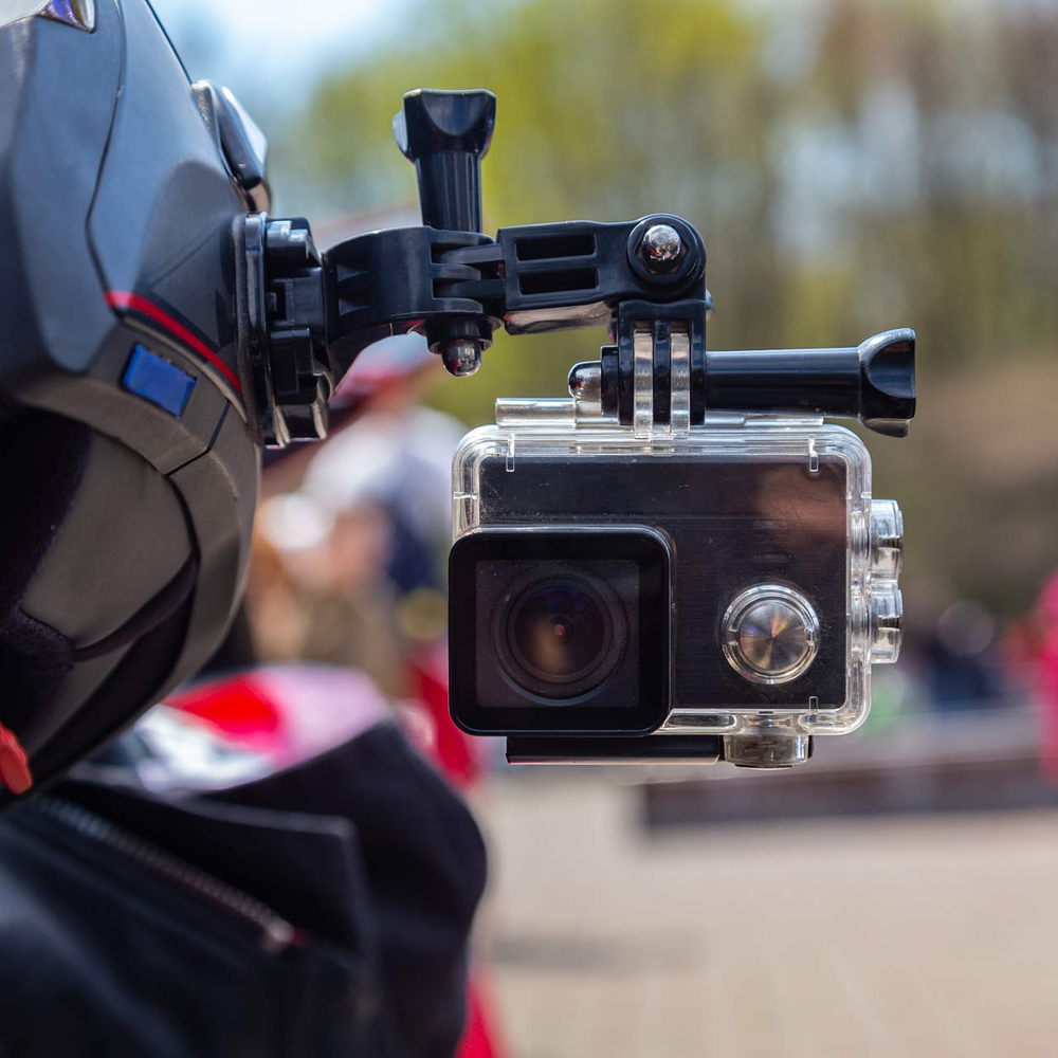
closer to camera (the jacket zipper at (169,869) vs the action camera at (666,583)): the action camera
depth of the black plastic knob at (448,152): 39 centimeters
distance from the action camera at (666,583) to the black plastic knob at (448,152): 8 centimeters
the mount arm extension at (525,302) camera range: 38 centimeters
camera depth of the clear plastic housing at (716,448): 37 centimeters
